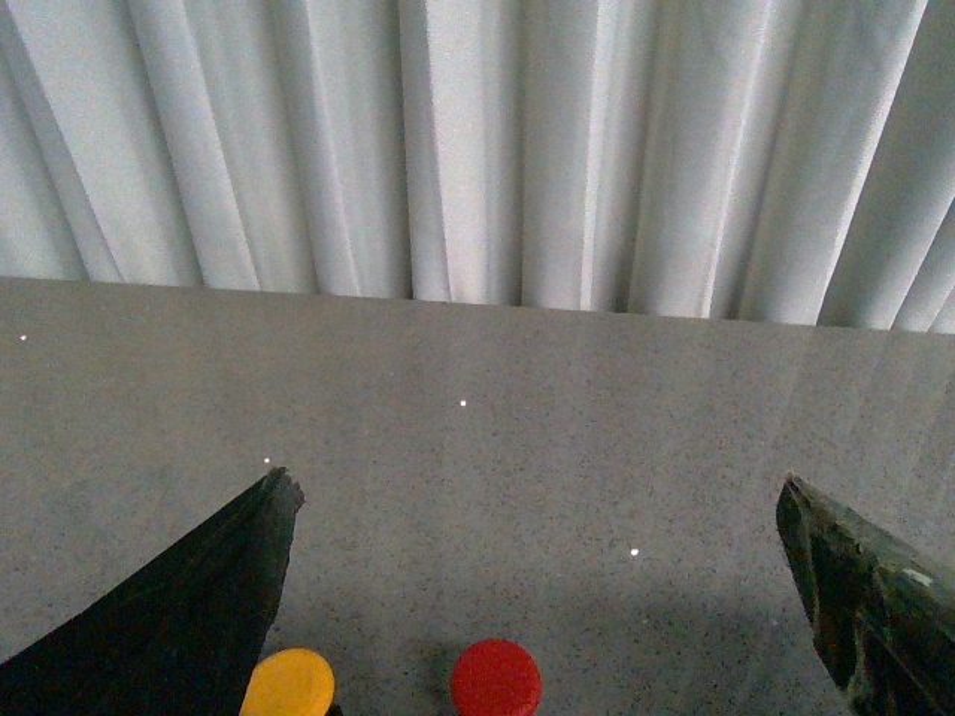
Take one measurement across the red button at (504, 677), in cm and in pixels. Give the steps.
Actual size ≈ 3.7 cm
Edge pixels: (451, 677), (540, 677)
Size in the image = 540 - 451 = 89 px
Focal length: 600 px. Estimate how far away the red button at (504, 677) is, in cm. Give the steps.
Distance = focal length × actual size / size in the image = 600 × 3.7 / 89 = 24.9 cm
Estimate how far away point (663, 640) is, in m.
0.338
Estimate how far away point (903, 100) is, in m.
0.548
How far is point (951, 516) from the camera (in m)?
0.418
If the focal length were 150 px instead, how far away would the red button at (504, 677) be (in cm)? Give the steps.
Distance = focal length × actual size / size in the image = 150 × 3.7 / 89 = 6.2 cm
